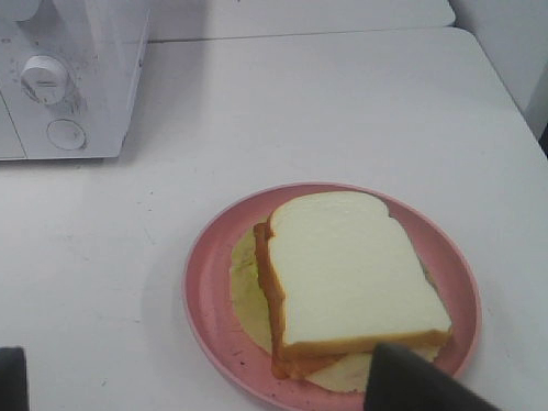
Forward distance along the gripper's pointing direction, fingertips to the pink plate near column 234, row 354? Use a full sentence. To be level with the pink plate near column 234, row 354, the gripper must still advance 23.8 cm.
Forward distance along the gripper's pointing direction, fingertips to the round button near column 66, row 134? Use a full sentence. To be level with the round button near column 66, row 134, the gripper must still advance 41.3 cm.
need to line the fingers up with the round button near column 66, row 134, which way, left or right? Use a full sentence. Relative to the gripper, the round button near column 66, row 134 is on the left.
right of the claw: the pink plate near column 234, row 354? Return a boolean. True
